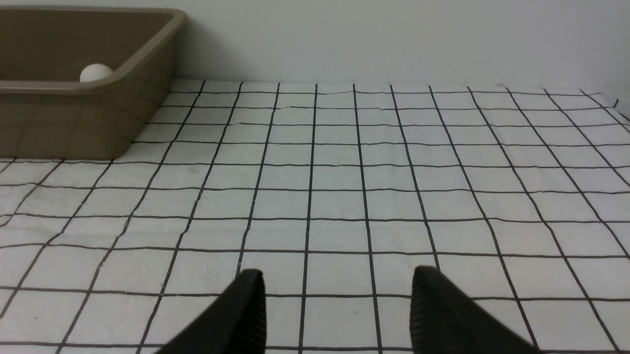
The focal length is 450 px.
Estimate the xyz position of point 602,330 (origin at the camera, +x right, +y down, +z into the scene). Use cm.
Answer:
(17.6, 9.2, 28.4)

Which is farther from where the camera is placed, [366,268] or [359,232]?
[359,232]

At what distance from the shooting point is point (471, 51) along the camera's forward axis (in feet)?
1.805

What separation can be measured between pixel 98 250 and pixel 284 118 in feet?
0.813

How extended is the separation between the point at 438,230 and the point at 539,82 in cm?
32.5

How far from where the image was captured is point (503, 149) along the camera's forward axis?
0.453 meters

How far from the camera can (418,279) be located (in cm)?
10.9

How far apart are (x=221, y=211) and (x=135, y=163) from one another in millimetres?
120

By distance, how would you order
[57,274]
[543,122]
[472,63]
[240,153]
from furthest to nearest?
[472,63] → [543,122] → [240,153] → [57,274]

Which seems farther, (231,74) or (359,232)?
(231,74)

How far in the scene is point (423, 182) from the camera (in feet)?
1.339

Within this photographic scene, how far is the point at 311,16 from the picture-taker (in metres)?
0.538

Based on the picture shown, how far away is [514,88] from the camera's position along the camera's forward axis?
0.569m

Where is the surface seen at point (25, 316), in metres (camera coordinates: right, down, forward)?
(-0.193, 0.085, 0.288)

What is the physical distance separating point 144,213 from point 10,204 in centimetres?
11.9

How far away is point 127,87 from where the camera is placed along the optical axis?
413 millimetres

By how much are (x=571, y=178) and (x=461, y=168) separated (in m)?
0.098

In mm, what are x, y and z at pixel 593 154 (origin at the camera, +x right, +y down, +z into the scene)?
(268, -30, 447)

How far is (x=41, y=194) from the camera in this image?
0.392 metres

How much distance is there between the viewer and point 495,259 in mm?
330

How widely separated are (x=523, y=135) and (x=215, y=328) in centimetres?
46.0

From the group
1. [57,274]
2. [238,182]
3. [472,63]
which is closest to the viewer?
[57,274]

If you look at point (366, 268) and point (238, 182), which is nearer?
point (366, 268)
